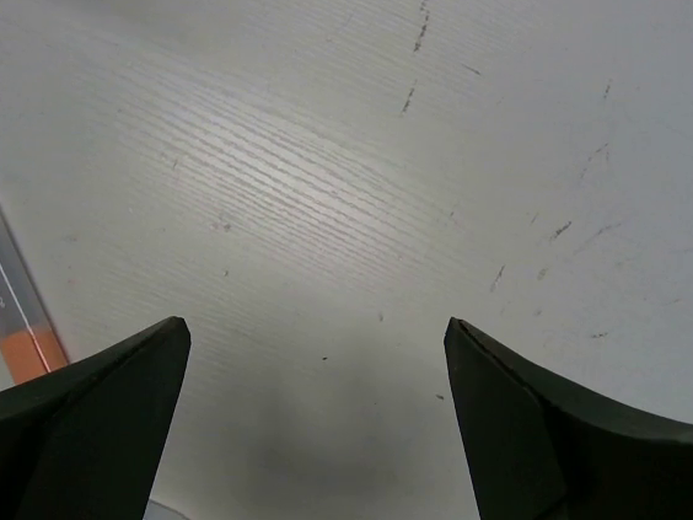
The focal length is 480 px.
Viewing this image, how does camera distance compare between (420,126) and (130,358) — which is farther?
(420,126)

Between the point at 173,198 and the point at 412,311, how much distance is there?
0.133m

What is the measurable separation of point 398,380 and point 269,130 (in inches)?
5.65

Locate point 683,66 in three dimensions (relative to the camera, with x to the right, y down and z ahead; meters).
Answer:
(0.185, -0.106, 0.268)

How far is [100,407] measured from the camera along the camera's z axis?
0.305ft

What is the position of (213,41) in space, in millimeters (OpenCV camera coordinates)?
(-67, -111, 244)

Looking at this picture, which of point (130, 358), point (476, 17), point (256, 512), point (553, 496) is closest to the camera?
point (553, 496)

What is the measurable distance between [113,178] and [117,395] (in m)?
0.167

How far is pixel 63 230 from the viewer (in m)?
0.234

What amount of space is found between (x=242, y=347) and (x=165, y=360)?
11.3cm

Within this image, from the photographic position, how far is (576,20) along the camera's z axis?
0.864 ft

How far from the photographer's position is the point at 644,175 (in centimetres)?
26.4

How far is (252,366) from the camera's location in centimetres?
24.0

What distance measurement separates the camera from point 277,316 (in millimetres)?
242

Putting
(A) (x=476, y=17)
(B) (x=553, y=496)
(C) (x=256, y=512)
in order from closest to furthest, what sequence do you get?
(B) (x=553, y=496) → (C) (x=256, y=512) → (A) (x=476, y=17)

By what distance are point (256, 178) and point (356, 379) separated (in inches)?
4.48

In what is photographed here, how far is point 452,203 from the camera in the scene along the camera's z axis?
253 mm

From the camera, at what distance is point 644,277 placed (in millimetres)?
262

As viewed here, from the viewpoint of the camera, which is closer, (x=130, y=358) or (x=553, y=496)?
(x=553, y=496)

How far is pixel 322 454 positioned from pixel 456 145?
174 millimetres

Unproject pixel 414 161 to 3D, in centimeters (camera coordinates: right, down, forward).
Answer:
(3.5, -5.1, 25.2)

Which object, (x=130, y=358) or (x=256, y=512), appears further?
(x=256, y=512)

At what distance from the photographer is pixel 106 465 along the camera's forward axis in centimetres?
9.6
